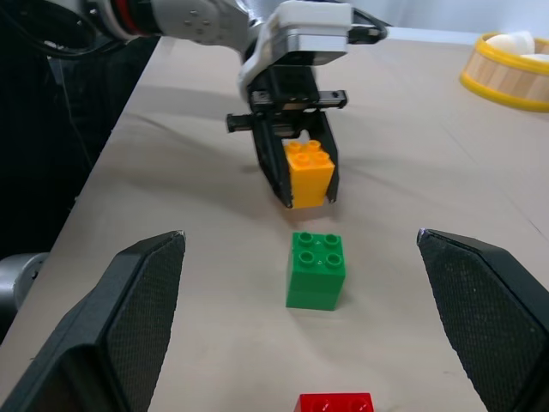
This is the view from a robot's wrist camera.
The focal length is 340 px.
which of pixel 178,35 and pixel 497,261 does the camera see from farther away That's pixel 178,35.
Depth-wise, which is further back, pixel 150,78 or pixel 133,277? Looks like pixel 150,78.
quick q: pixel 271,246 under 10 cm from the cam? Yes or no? No
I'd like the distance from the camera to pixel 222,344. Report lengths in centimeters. About 18.6 cm from the camera.
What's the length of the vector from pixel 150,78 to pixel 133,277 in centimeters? The distance is about 42.5 cm.
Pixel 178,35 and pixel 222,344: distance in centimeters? About 25.3 cm.
